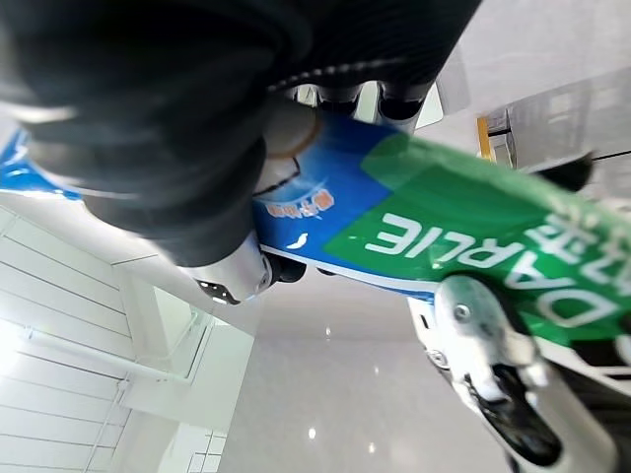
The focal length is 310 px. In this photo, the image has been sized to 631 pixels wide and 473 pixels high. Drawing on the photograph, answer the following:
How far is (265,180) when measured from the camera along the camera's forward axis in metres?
0.085

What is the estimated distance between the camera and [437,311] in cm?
10.4

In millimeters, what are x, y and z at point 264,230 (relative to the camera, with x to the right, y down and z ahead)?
(-12, -7, 99)

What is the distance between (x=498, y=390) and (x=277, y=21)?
0.105 metres

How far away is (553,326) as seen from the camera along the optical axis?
9.5 centimetres

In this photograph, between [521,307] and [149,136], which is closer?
[149,136]

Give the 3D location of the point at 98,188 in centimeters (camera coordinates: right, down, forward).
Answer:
(-4.2, -1.3, 6.4)

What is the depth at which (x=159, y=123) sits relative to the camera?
0.170 ft

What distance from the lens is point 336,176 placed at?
0.082m

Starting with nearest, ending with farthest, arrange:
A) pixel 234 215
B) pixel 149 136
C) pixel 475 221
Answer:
pixel 149 136 → pixel 234 215 → pixel 475 221

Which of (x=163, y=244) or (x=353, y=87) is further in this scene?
(x=353, y=87)

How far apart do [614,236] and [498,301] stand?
0.038 metres

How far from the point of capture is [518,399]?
3.28 inches

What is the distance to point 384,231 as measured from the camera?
10.6 centimetres

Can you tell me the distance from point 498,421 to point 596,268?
5.4 cm

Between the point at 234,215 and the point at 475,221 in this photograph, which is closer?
the point at 234,215

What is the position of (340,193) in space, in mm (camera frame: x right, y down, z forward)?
(11, -16, 89)

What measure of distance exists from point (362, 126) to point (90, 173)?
64 mm

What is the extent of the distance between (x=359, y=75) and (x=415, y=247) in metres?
0.057

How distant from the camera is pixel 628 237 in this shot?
8.8 centimetres

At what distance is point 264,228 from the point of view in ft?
0.324

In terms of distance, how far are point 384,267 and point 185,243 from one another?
0.229 ft

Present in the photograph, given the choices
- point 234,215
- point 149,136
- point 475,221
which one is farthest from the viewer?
point 475,221
